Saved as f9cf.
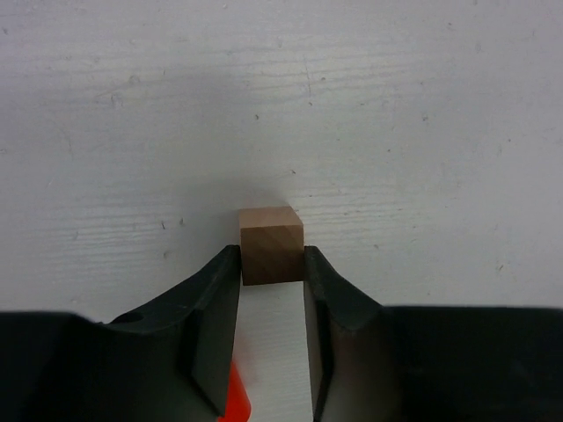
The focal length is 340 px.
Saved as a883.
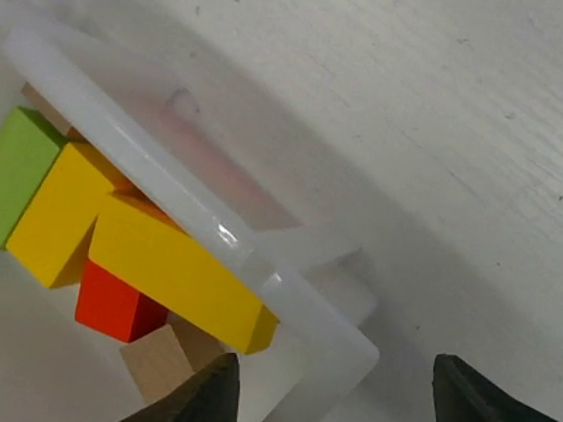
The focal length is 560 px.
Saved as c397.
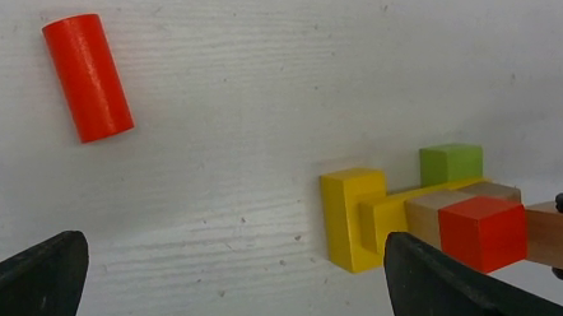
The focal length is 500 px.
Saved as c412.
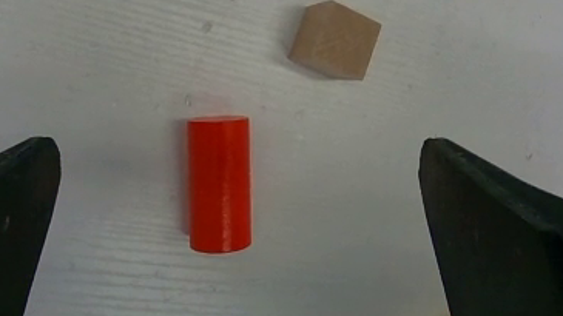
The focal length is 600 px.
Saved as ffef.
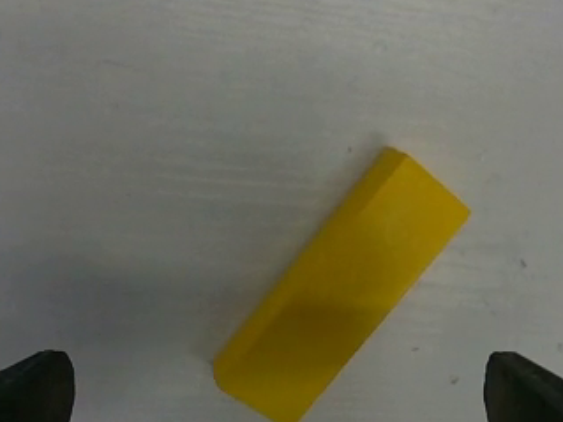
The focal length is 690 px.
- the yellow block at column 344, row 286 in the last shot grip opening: 0.028 meters.
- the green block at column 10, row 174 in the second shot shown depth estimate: 0.199 meters.
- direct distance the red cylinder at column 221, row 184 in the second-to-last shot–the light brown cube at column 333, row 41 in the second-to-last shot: 0.070 meters.
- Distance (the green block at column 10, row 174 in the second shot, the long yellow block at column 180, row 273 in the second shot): 0.078 meters.
